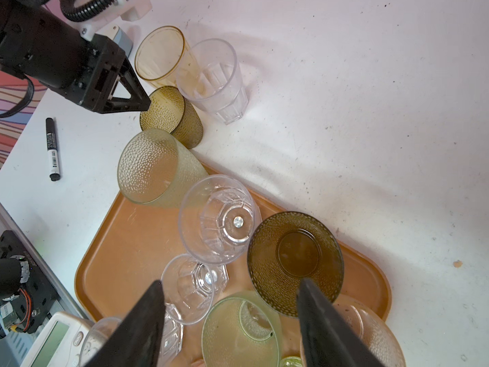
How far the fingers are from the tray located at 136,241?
Something like 0.304 m.
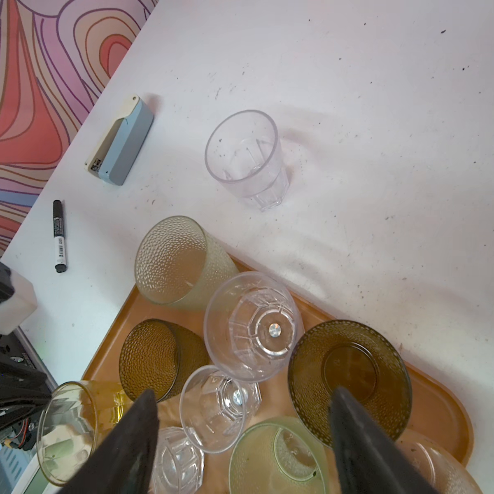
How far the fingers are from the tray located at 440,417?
Something like 0.235 m.
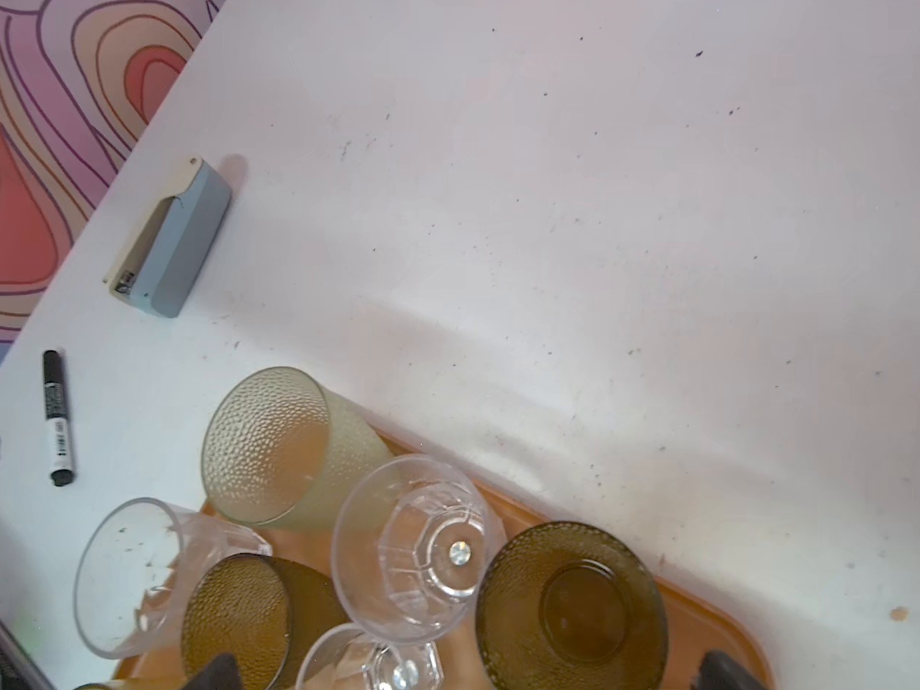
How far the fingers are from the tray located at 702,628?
Something like 0.225 m.
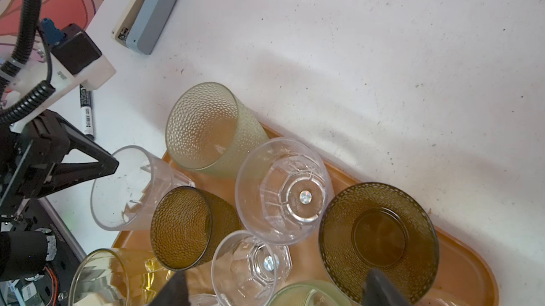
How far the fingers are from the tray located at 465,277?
Something like 0.237 m.
